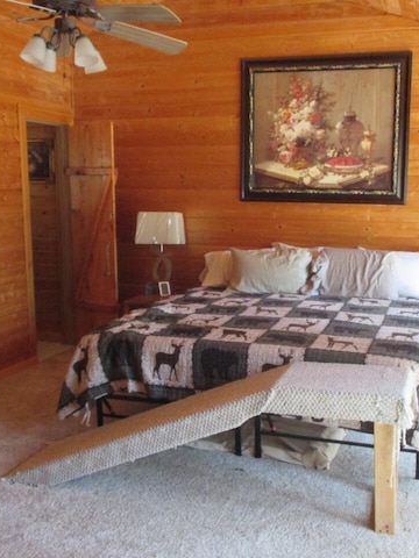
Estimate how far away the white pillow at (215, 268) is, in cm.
452.3
